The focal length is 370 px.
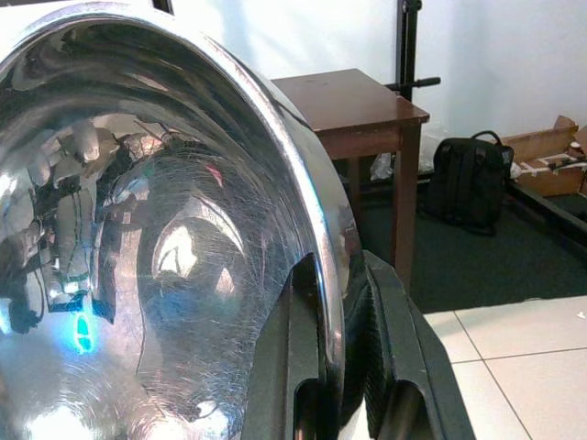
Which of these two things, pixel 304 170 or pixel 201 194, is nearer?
pixel 304 170

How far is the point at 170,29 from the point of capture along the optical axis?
77mm

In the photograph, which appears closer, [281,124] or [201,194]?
[281,124]

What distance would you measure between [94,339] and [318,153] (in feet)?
0.421

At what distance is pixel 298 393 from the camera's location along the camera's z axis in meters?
0.063

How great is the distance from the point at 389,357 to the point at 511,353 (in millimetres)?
1019

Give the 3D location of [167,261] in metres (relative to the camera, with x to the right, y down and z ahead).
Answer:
(-0.047, 0.018, 0.137)

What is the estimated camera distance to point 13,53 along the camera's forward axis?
0.106 meters

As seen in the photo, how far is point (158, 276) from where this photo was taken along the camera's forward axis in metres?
0.139

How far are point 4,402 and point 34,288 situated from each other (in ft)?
0.155

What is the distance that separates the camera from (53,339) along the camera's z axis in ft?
0.505

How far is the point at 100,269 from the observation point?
0.151 metres

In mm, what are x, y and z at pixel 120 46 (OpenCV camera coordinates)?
(-47, -45, 100)

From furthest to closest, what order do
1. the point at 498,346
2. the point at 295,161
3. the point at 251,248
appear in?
the point at 498,346, the point at 251,248, the point at 295,161

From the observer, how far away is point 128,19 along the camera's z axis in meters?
0.081

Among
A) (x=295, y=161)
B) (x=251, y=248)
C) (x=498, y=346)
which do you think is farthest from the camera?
(x=498, y=346)

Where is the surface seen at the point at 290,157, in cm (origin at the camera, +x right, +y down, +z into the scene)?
(-0.1, -1.0, 6.8)

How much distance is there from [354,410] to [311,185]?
0.156 feet

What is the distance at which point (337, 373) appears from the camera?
0.070m

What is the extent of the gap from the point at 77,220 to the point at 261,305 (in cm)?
9.0

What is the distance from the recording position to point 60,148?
0.144 m

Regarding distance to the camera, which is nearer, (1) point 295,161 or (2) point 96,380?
(1) point 295,161

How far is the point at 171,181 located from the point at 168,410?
8.3cm
